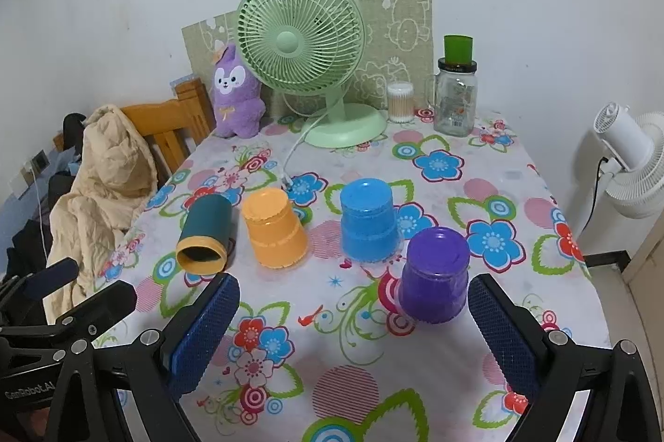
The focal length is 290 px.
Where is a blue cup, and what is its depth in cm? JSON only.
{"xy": [369, 216], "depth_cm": 27.9}
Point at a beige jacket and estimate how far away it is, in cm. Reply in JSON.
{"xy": [115, 180], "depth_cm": 59.1}
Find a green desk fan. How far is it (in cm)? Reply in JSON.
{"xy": [299, 22], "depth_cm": 35.7}
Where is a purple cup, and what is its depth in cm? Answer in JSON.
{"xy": [431, 294], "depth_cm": 22.2}
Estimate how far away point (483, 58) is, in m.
0.54
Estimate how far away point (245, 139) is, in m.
0.62
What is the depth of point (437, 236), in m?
0.24
